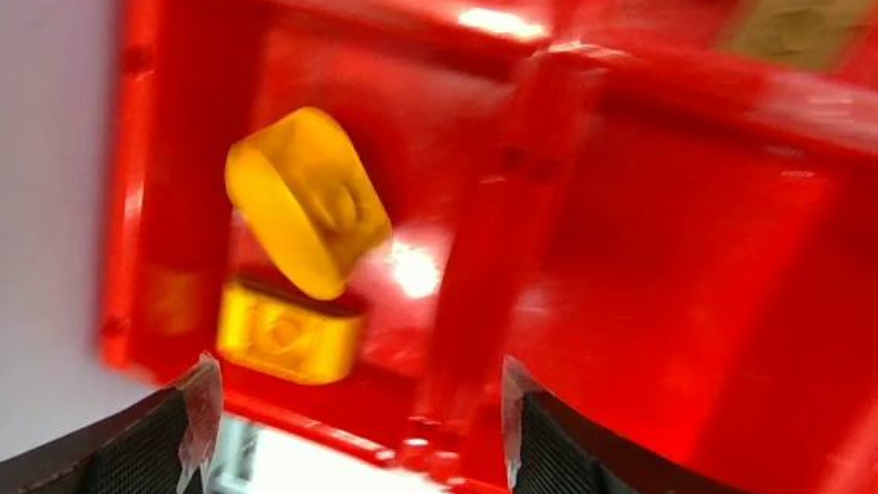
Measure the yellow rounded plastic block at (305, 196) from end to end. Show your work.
Physical span ≈ 6.0 cm
Opposite edges: (266, 128), (350, 274)
Span in the image = √((350 - 266)² + (274 - 128)²) = 168 px
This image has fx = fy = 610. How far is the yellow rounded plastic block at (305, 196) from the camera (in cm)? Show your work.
Depth = focal length · physical span / span in the image = 610 · 6.0 / 168 = 21.8 cm
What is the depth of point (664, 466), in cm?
8.8
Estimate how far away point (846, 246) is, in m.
0.195
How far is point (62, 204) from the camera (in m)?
0.181
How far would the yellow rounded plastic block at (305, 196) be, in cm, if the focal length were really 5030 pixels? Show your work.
Depth = focal length · physical span / span in the image = 5030 · 6.0 / 168 = 179.6 cm
